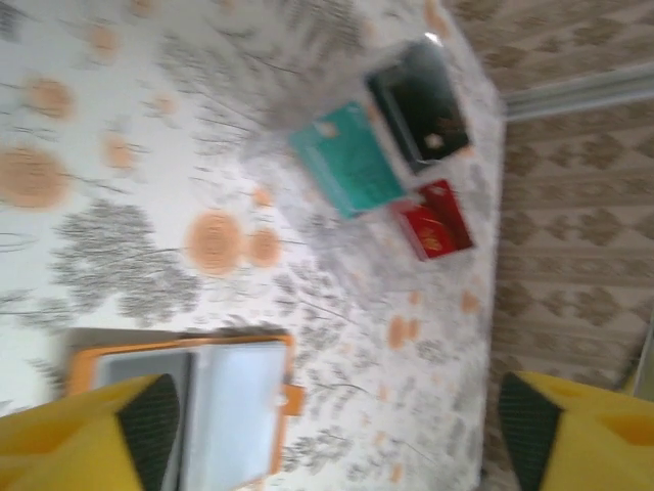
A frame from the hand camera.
the black card @ x=419, y=102 est. width ... 2 in.
nearest to cam (the teal-green card @ x=346, y=158|the red card @ x=433, y=220) ... The teal-green card.
the teal-green card @ x=346, y=158 physical width ... 2 in.
range the teal-green card @ x=346, y=158 to the red card @ x=433, y=220 ... 4 in.
the black card @ x=419, y=102 z-depth ... 11 in.
